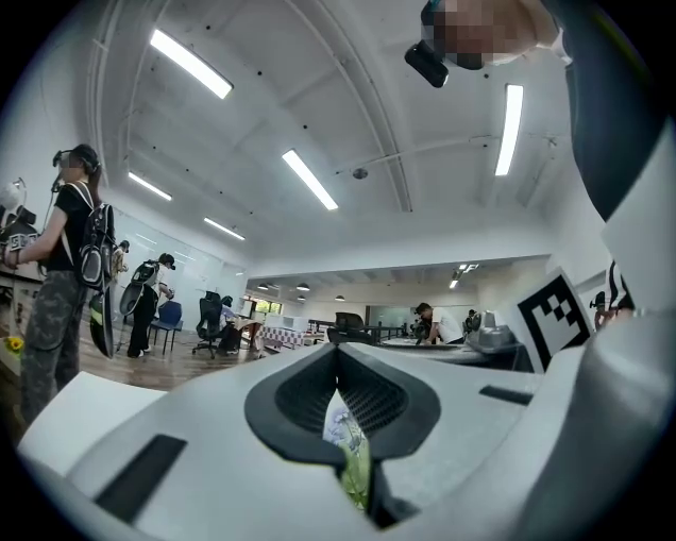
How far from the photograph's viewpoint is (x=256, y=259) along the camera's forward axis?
545.3 centimetres

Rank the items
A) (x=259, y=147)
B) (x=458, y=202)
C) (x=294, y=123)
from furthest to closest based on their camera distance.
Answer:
(x=458, y=202), (x=259, y=147), (x=294, y=123)

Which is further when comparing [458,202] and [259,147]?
[458,202]

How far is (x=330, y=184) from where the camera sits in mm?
3077

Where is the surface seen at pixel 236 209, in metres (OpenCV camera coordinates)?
(-2.961, -1.764, 4.040)

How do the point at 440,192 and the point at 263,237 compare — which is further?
the point at 263,237

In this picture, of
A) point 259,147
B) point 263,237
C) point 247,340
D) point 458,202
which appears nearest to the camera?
point 259,147

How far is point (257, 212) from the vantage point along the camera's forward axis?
13.524ft

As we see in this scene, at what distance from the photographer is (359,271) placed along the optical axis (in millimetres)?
3509

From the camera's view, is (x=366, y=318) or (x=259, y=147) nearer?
(x=259, y=147)

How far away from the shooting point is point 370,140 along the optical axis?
6.829 ft

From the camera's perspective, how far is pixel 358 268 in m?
3.497

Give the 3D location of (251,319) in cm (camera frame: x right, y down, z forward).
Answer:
(-212.3, 121.1, 357.1)

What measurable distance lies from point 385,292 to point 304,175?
4.219m

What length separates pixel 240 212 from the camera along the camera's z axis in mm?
4120

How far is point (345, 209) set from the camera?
3.761m

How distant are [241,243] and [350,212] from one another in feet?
12.669

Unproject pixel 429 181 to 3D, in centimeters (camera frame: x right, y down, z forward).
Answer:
(170.2, -164.6, 249.2)

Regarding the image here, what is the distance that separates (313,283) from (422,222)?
13.620ft

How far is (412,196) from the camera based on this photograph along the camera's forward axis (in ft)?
9.393

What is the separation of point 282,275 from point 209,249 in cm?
243.5

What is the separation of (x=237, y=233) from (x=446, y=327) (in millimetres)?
5137

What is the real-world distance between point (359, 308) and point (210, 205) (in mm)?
5627
